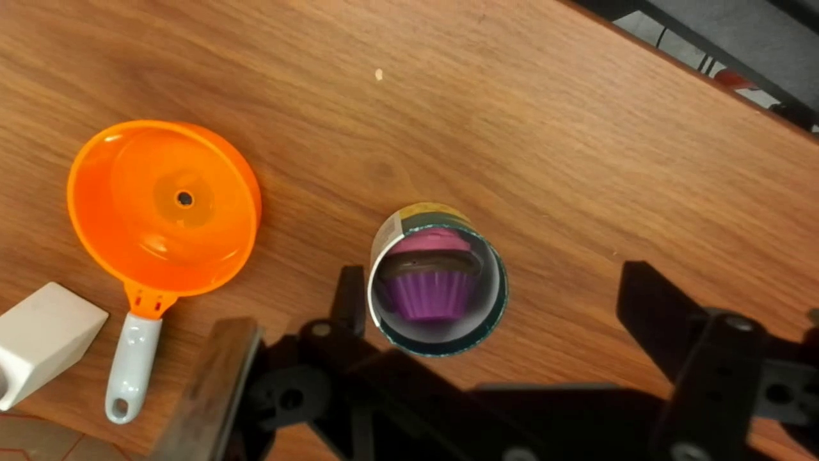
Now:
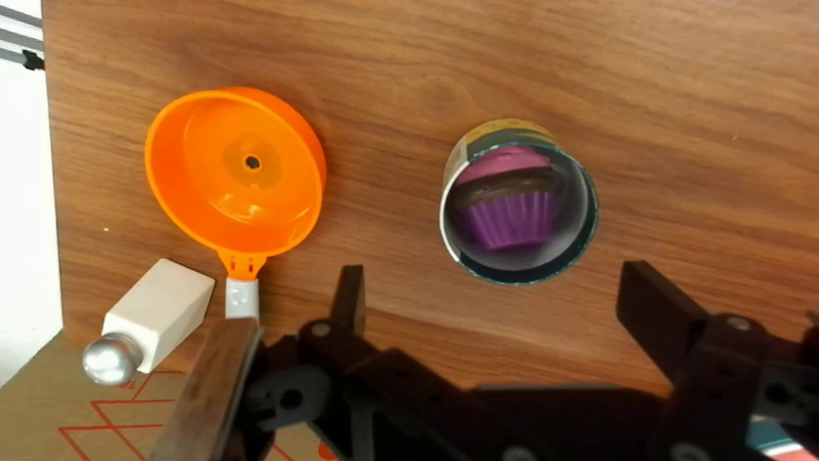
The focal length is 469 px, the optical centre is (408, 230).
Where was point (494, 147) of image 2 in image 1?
[428, 226]
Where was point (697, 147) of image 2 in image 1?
[586, 256]
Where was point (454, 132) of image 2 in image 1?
[388, 206]
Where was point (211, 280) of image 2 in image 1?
[104, 314]
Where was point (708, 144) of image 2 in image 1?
[595, 255]
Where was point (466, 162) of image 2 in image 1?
[401, 235]
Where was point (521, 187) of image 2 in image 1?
[444, 266]
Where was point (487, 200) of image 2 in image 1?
[413, 273]
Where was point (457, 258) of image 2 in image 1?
[377, 324]
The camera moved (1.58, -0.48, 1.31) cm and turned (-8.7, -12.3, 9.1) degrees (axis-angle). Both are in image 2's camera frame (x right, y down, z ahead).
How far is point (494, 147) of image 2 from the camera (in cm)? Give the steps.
Same point in image 1: (428, 226)
Lens distortion: small
With the camera's turn undone = (428, 226) rotated by (8.7, 12.3, -9.1) degrees = (525, 141)
Parallax in x = 525 − 494 = 31 px
Pixels from centre = 525 − 408 = 117 px
Depth = (focal length × move right − pixels from centre × move ahead) / parallax = (469 × 1.58 − 117 × 1.31) / 31 = (741.02 − 153.27) / 31 = 587.75 / 31 = 19.0 cm
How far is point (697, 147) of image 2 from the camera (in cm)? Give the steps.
Same point in image 1: (586, 256)
Lens distortion: small
With the camera's turn undone = (586, 256) rotated by (8.7, 12.3, -9.1) degrees = (712, 143)
Parallax in x = 712 − 697 = 15 px
Pixels from centre = 712 − 408 = 304 px
Depth = (focal length × move right − pixels from centre × move ahead) / parallax = (469 × 1.58 − 304 × 1.31) / 15 = (741.02 − 398.24) / 15 = 342.78 / 15 = 22.9 cm
